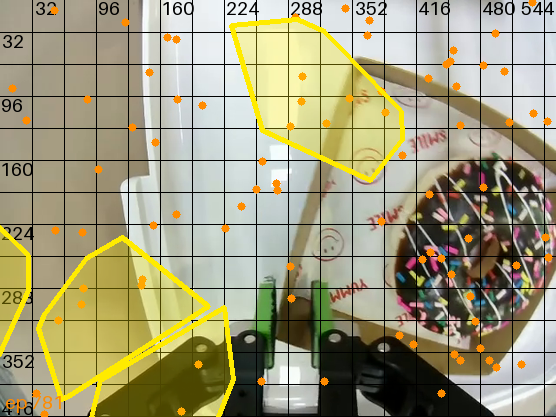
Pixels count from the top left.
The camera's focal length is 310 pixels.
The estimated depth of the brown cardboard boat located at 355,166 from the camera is 149 mm.
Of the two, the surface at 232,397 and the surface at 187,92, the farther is the surface at 187,92.
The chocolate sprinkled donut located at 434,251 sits 130 mm from the camera.
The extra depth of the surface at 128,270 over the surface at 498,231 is 62 mm.
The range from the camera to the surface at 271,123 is 148 mm.
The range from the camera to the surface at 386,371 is 89 mm.
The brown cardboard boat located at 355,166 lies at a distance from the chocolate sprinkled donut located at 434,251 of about 55 mm.
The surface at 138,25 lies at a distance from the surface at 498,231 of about 216 mm.
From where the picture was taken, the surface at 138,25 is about 144 mm away.
